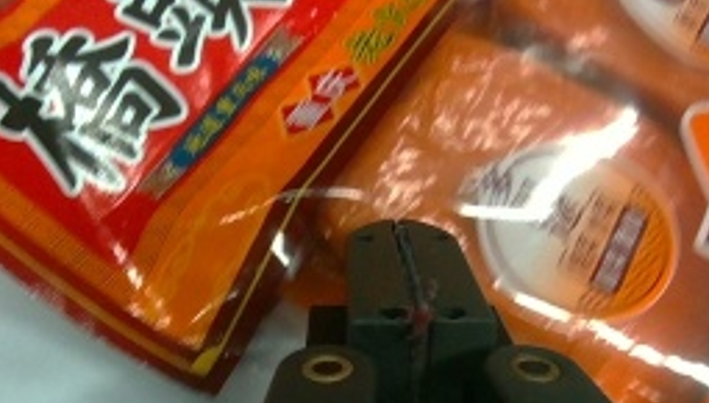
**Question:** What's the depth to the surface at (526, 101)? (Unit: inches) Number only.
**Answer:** 5.1

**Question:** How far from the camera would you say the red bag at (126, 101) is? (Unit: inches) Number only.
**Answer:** 4.8

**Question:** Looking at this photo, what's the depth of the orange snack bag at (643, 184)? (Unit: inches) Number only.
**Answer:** 5.0

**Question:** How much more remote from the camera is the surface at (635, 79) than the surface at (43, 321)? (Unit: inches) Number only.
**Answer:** 1.1

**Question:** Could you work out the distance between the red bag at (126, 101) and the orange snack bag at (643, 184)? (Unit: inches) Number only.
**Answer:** 4.2

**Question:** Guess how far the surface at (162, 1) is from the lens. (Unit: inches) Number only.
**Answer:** 5.2

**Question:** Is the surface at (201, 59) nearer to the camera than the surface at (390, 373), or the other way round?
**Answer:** surface at (390, 373)

